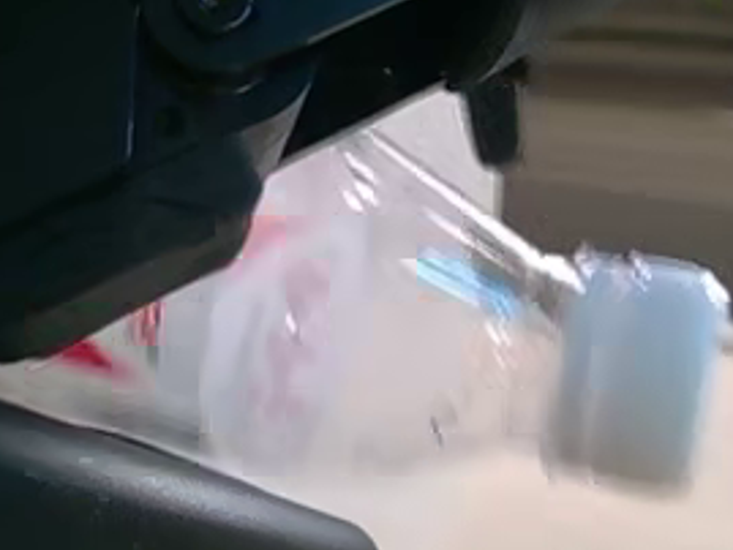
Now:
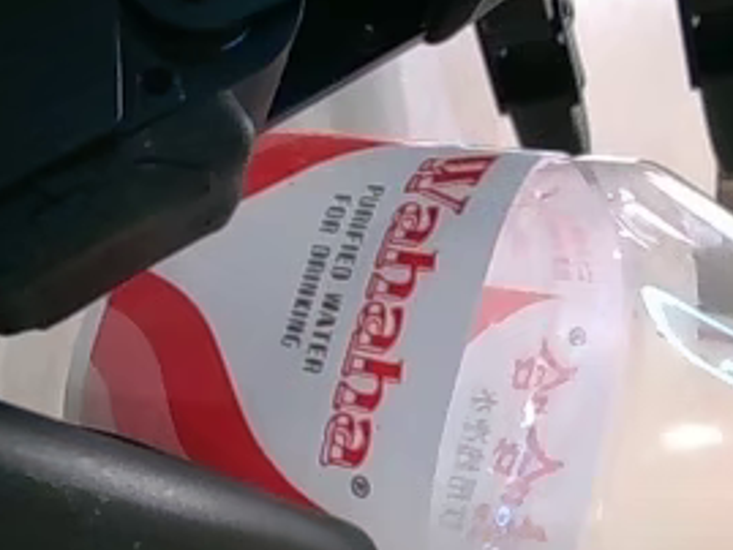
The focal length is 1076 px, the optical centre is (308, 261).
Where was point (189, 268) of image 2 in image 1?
hidden
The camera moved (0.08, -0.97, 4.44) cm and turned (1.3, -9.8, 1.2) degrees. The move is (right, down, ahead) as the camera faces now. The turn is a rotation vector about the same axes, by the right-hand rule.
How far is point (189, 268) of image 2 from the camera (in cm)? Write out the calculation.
Match in image 1: hidden, so can't triangulate
Depth ≈ 12.6 cm
